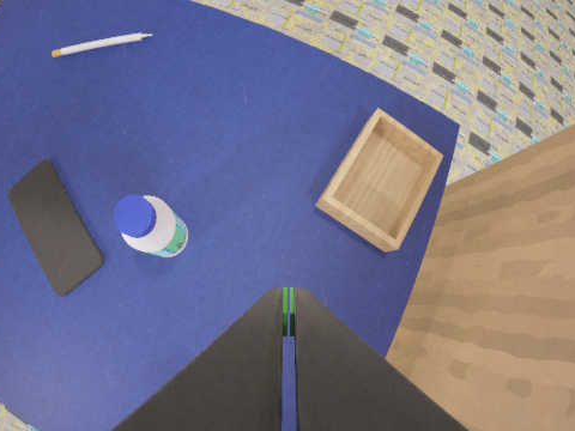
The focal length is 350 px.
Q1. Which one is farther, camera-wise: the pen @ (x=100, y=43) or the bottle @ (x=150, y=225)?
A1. The pen.

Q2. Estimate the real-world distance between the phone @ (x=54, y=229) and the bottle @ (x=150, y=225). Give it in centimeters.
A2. 18.6 centimeters.

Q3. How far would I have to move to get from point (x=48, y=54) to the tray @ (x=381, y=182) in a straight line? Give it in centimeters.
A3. 47.9 centimeters.

